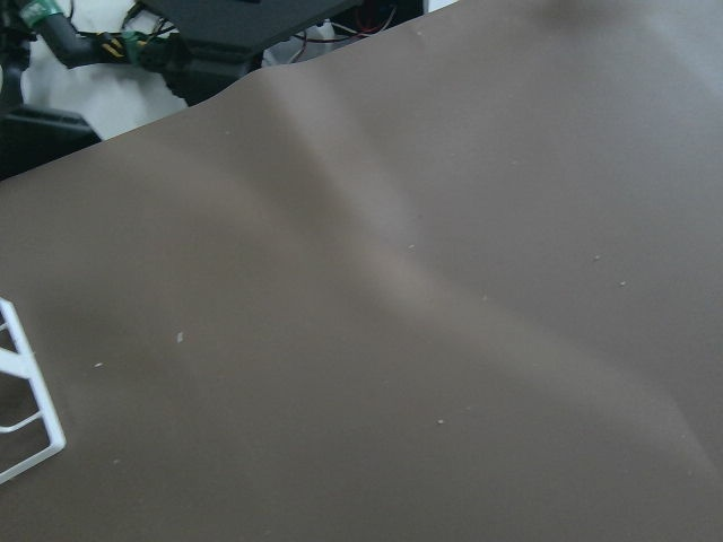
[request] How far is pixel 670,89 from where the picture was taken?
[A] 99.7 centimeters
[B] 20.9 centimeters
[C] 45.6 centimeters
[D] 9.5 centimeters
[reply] C
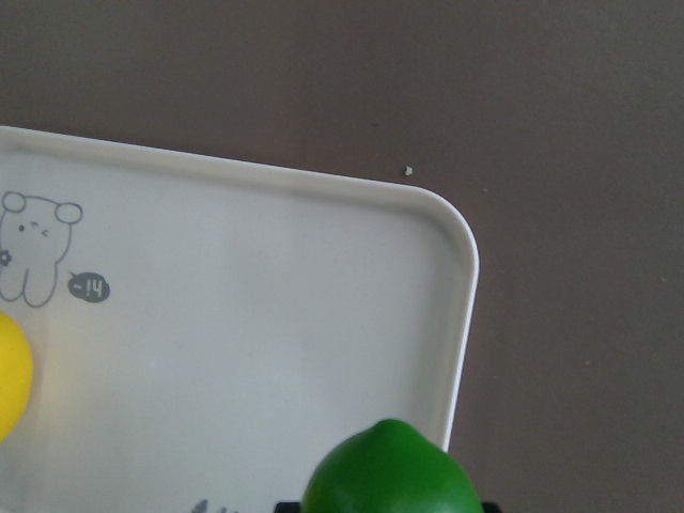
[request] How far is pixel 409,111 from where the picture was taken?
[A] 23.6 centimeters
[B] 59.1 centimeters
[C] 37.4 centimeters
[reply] A
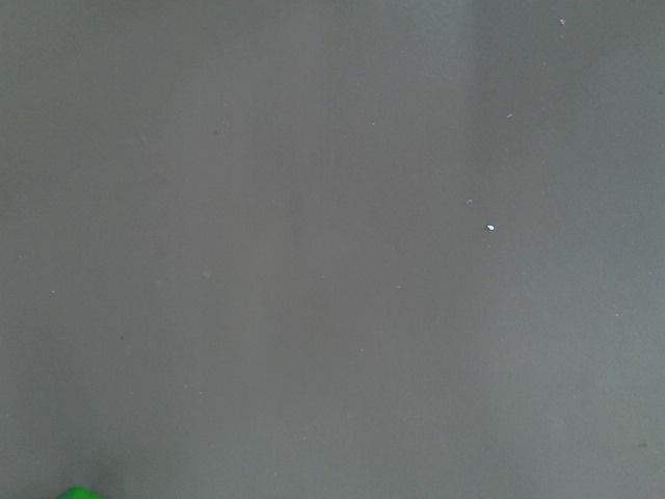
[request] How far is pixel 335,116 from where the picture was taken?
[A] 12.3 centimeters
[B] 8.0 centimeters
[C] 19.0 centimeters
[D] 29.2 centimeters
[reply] D
